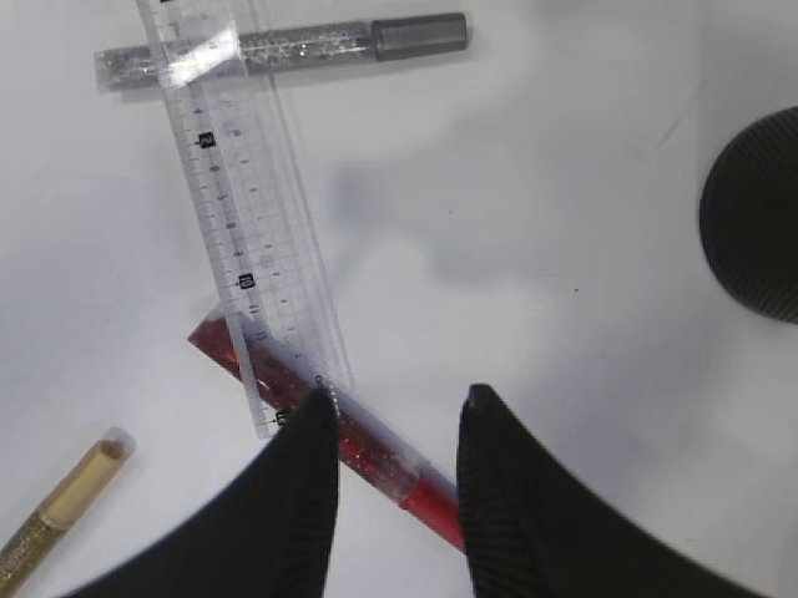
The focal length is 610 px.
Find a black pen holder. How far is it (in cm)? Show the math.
Position in the image: (754, 212)
Endpoints: (748, 126), (748, 308)
Apparent size = 308 − 126 = 182 px
Actual size ≈ 6.6 cm
Distance from the camera = focal length × actual size / apparent size = 610 × 6.6 / 182 = 22.1 cm
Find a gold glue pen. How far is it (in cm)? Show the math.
Position in the image: (56, 516)
Endpoints: (43, 498), (74, 524)
Apparent size = √((74 − 43)² + (524 − 498)²) = 40 px
Actual size ≈ 1.4 cm
Distance from the camera = focal length × actual size / apparent size = 610 × 1.4 / 40 = 21.4 cm
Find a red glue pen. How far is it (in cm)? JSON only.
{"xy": [375, 455], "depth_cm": 22.4}
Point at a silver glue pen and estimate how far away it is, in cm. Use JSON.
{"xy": [276, 46], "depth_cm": 21.0}
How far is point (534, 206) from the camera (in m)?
0.23
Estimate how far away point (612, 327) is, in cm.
23.0
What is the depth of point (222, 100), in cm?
21.2
